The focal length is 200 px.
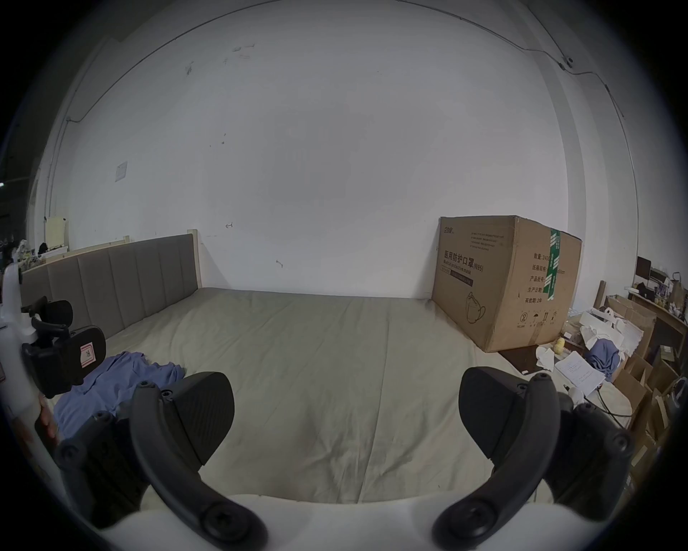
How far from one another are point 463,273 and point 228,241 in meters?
1.309

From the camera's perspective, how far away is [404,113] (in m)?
0.915

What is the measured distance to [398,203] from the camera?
1071 millimetres

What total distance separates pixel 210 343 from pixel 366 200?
99.8cm

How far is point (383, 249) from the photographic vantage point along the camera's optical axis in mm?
1137

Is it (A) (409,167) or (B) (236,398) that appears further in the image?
(A) (409,167)

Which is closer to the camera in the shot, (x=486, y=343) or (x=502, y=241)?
(x=502, y=241)

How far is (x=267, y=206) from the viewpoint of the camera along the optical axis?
107.6cm

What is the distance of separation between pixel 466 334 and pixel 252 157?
4.759ft

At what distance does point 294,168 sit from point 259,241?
47.0 cm

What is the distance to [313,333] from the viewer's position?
730 millimetres

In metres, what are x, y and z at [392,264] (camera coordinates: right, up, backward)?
(0.280, 0.068, -1.158)

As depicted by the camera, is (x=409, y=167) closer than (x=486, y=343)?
No

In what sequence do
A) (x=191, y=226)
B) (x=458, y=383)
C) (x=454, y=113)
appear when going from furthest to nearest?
1. (x=191, y=226)
2. (x=454, y=113)
3. (x=458, y=383)

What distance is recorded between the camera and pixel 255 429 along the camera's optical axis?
31.3cm

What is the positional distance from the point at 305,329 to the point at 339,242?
1.828 feet

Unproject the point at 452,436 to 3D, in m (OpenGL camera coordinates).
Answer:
(0.229, -0.337, -0.299)

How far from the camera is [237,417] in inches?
13.04

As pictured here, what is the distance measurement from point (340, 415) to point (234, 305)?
777 mm

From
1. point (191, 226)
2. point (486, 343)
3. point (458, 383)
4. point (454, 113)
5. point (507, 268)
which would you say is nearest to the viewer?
point (458, 383)

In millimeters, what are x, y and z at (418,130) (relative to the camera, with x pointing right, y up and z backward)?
(437, 850, -941)

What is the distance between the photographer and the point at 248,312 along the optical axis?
858 millimetres

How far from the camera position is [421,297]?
3.947ft
